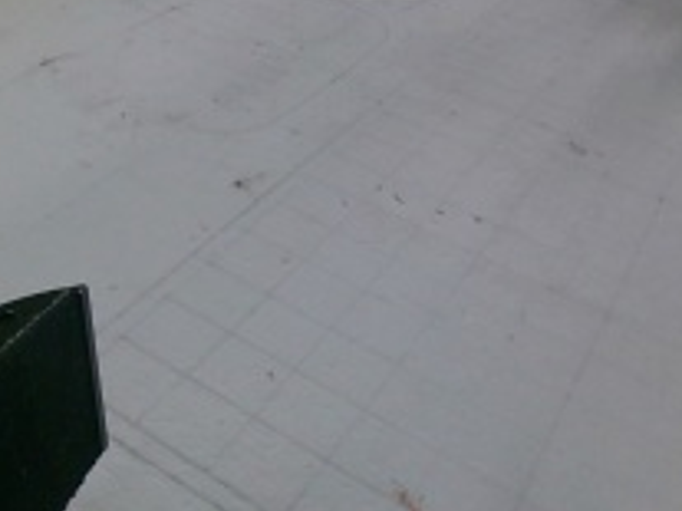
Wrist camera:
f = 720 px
Quick one: depth of the surface at 205,440 (centimetres)? Leave out the unit. 18.5
Is the surface at 551,189 in front of the surface at 535,466, as seen from the camera? No
please estimate depth for the surface at 77,509
(Unit: centimetres) Leave out the unit. 16.8
What is the distance between the camera and the surface at 420,344 (centimetres)? Leave out the unit. 21.7
Distance of the surface at 673,219 from the lens (centimetres)? Leave out the unit. 27.6
How far is it from the surface at 535,466 over to the surface at 673,219 (centimetres)? Leave out the unit. 13.8
Estimate the distance from the camera to the surface at 133,334. (Unit: centimetres) Leave out the unit. 20.9
